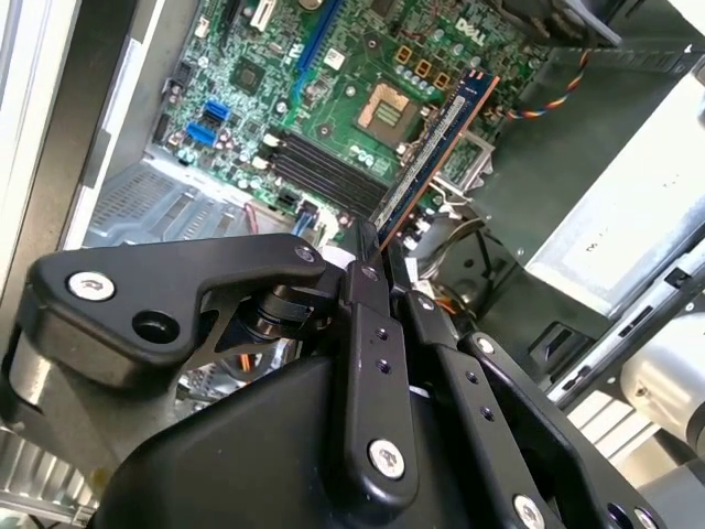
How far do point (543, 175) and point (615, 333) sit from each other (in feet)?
0.376

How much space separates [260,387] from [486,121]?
0.347 metres

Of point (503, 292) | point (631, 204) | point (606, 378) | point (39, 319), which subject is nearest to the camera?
point (39, 319)

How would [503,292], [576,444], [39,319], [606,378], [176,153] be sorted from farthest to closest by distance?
[503,292]
[176,153]
[606,378]
[576,444]
[39,319]

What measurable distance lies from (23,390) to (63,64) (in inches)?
6.98

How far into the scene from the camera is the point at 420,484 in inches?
2.75

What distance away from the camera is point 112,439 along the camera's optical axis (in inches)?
2.44

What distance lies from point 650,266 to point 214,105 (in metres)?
0.328

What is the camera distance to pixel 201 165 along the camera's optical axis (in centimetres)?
36.5

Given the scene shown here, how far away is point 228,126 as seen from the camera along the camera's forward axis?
1.159 ft

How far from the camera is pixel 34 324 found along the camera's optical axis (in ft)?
0.208

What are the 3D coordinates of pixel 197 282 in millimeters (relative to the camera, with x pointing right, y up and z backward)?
(-28, -4, -80)

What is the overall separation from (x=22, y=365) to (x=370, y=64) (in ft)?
1.075

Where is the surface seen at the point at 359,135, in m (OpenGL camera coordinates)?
(0.007, 0.108, -0.364)

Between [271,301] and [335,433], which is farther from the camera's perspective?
[271,301]

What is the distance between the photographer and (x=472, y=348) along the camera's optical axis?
0.364 feet

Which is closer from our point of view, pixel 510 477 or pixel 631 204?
pixel 510 477

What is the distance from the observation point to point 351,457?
6.2cm

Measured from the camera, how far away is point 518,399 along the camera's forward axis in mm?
102

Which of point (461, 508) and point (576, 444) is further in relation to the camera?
point (576, 444)

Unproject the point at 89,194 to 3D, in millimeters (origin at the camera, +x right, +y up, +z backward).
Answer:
(-134, 36, -222)

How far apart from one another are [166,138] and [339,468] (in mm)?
353

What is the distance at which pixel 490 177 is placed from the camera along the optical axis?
0.355m
